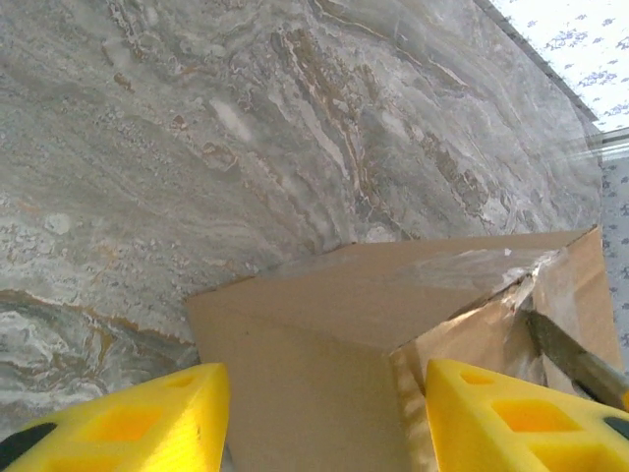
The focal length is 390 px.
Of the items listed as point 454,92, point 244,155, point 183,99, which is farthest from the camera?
point 454,92

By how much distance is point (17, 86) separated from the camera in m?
0.179

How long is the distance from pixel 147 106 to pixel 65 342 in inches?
5.13

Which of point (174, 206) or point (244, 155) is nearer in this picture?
point (174, 206)

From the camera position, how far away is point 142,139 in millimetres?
212

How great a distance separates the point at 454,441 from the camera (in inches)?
2.89

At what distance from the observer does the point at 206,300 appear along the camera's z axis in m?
0.189

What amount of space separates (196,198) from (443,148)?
259 mm

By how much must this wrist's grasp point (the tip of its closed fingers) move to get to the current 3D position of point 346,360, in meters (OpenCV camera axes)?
(0.006, -0.003, 0.008)

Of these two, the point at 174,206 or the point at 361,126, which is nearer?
the point at 174,206

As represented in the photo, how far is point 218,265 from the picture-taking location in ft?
0.768

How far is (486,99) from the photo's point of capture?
0.439 m

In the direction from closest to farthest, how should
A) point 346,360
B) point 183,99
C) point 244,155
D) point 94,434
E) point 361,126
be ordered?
point 94,434 < point 346,360 < point 183,99 < point 244,155 < point 361,126

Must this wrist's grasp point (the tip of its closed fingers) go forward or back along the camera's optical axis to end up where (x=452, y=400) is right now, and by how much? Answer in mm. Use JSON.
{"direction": "back", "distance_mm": 19}

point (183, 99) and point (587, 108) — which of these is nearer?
point (183, 99)

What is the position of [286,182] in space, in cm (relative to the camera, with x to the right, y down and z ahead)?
(-2.3, -3.7, 26.7)

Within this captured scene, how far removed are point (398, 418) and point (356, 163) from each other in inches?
9.51

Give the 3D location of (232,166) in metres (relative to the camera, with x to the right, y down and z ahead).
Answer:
(-0.055, -0.044, 0.244)

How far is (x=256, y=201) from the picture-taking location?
0.828 ft

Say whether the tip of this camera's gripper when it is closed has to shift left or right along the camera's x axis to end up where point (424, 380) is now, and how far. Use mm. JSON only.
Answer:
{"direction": "right", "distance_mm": 24}

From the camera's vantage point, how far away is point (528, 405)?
0.225ft

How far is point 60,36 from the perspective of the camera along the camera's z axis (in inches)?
7.51

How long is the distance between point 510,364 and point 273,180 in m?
0.190

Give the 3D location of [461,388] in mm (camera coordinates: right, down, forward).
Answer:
(27, 29, 72)

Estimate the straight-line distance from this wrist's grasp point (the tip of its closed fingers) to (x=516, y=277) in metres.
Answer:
0.068

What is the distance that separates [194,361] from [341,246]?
132 mm

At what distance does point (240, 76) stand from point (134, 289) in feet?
0.487
